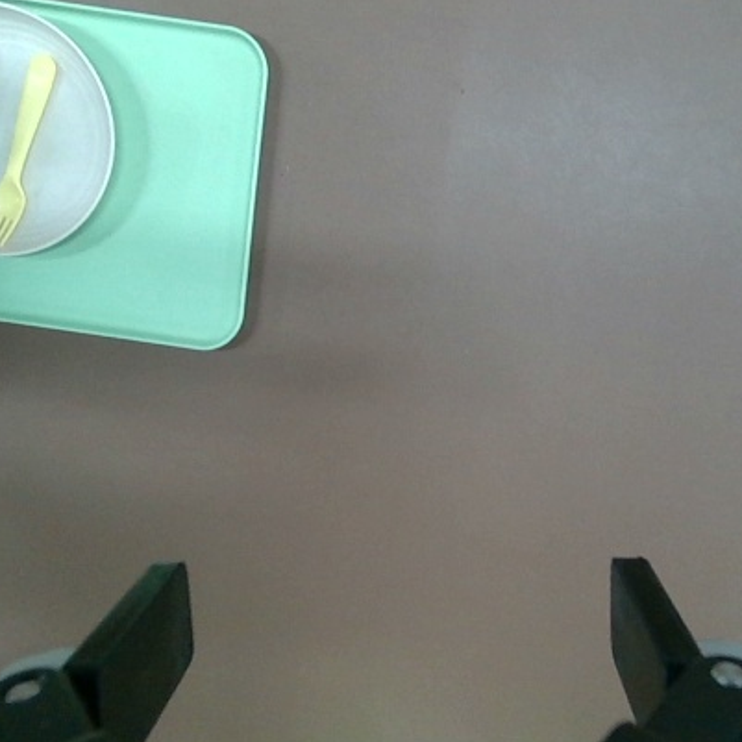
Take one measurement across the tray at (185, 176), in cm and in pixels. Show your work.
Physical size: about 27.0 cm
Opposite edges: (23, 325), (68, 4)
Size in pixels = sqrt((68 - 23)^2 + (325 - 4)^2) = 324 px
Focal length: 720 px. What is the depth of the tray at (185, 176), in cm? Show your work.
Distance from the camera = focal length * physical size / size in pixels = 720 * 27.0 / 324 = 60.0 cm
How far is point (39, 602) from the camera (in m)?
0.661
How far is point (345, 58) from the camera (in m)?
0.578
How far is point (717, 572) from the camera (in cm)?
64.7
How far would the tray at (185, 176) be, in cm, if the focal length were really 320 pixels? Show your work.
Distance from the camera = focal length * physical size / size in pixels = 320 * 27.0 / 324 = 26.7 cm
